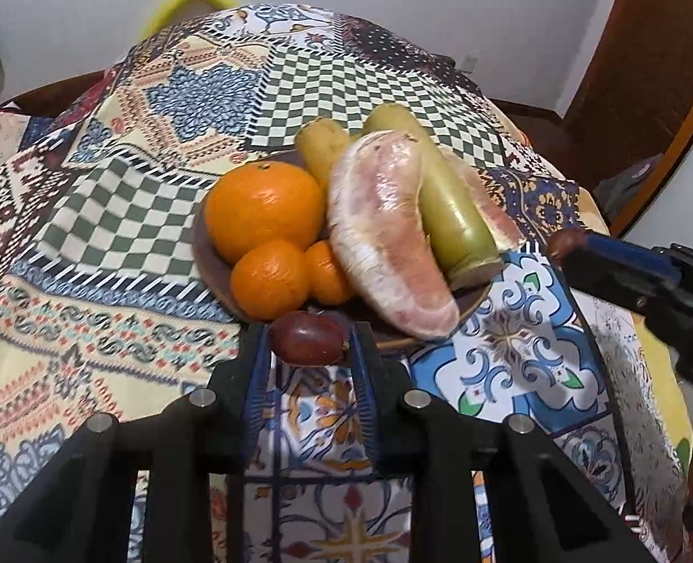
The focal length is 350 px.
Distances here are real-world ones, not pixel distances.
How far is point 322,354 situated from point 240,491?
7.5 centimetres

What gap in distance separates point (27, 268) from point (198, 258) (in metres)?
0.107

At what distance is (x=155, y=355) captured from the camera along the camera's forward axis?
148 millimetres

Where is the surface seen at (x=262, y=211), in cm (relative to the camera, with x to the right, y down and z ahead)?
(-4.1, -3.3, 16.1)

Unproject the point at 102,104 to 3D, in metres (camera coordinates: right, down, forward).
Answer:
(-0.223, -0.159, 0.229)

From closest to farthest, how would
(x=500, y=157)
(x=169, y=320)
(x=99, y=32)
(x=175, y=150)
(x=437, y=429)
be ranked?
1. (x=437, y=429)
2. (x=169, y=320)
3. (x=175, y=150)
4. (x=500, y=157)
5. (x=99, y=32)

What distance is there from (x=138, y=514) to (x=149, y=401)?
0.181 ft

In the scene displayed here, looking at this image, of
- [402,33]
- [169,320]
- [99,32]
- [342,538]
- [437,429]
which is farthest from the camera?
[402,33]

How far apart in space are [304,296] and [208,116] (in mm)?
235

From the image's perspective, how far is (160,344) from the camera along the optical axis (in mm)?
153

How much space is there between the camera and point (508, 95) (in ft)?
5.366

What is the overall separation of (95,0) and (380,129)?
4.411ft

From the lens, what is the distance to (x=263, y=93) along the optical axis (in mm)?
316

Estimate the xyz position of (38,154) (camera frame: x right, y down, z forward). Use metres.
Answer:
(-0.262, -0.102, 0.192)

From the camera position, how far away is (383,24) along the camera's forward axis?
114.2cm

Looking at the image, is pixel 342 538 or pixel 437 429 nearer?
pixel 437 429

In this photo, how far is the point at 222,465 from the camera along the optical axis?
2.59 inches

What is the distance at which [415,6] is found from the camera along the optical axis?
108.6 cm

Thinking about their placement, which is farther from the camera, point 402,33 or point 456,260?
point 402,33

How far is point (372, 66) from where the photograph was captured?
39.1cm

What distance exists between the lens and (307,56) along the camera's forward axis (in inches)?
14.34

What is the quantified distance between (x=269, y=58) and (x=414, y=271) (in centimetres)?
34.1

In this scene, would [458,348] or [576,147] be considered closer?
[458,348]
